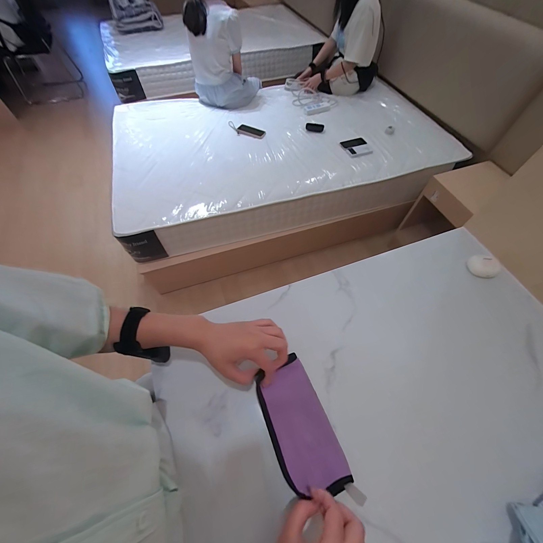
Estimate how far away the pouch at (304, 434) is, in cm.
39.5
